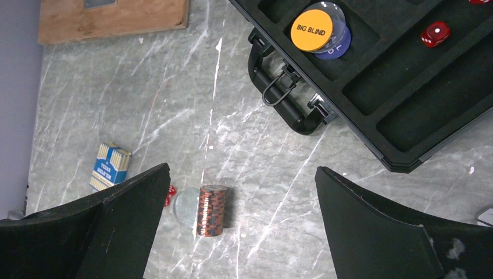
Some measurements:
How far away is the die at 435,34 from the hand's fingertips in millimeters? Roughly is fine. 244 mm in a straight line.
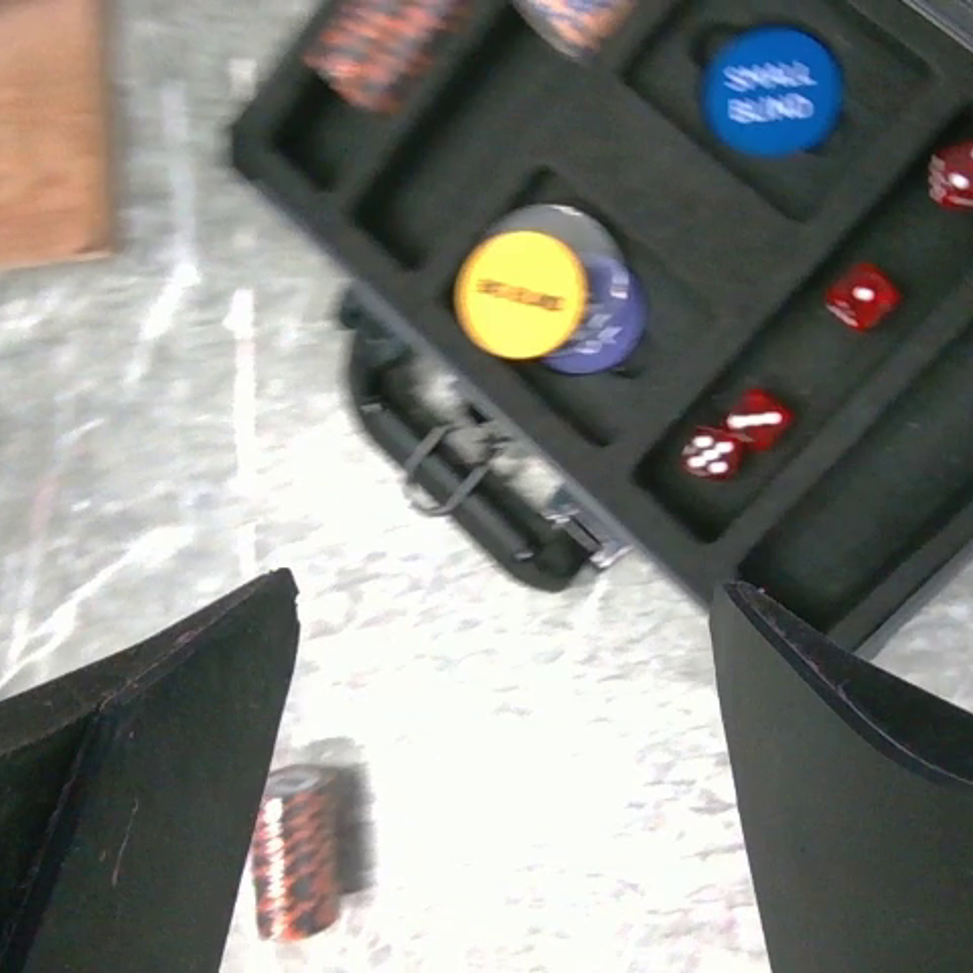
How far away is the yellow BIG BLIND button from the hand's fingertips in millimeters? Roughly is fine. 207 mm in a straight line.
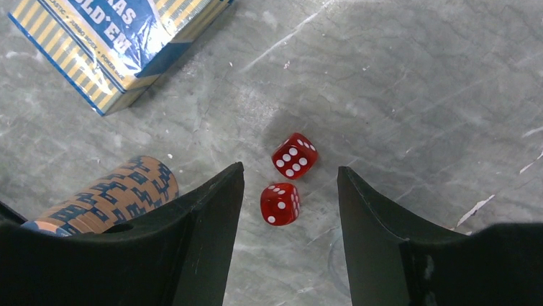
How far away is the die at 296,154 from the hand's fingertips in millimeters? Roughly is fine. 9 mm in a straight line.
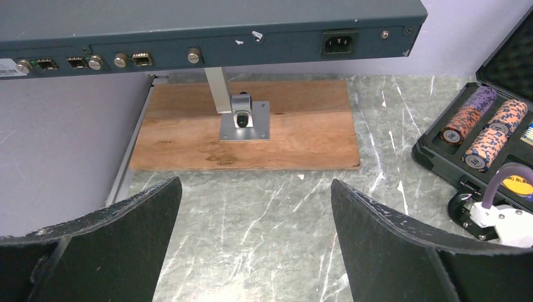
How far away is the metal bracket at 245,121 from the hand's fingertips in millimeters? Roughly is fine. 375 mm in a straight line.
